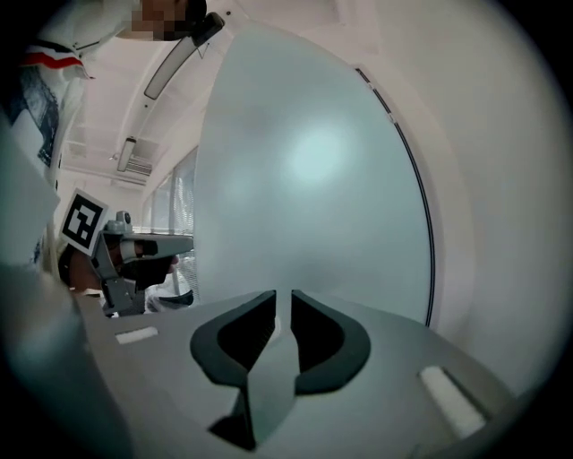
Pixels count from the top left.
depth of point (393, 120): 50.6 cm
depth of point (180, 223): 129.3 cm
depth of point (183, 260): 123.6 cm
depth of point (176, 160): 146.6 cm
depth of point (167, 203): 148.6 cm
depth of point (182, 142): 145.3 cm
